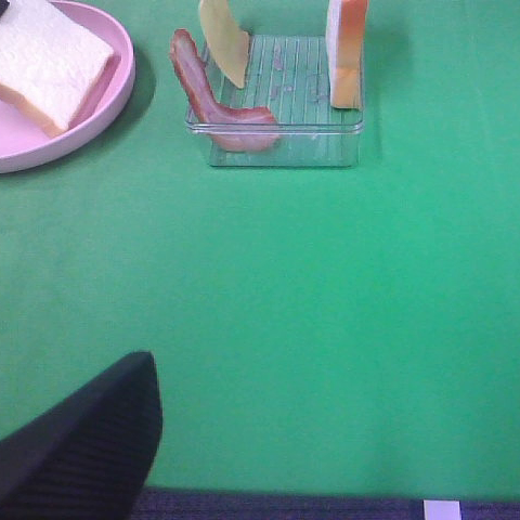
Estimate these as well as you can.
Is the plate at (22, 146) within a radius of 40 inches around the gripper fingertips?
1) No
2) Yes

2

Is the red-brown toy bacon strip at (189, 65) within a radius of 10 inches around the gripper fingertips?
1) Yes
2) No

2

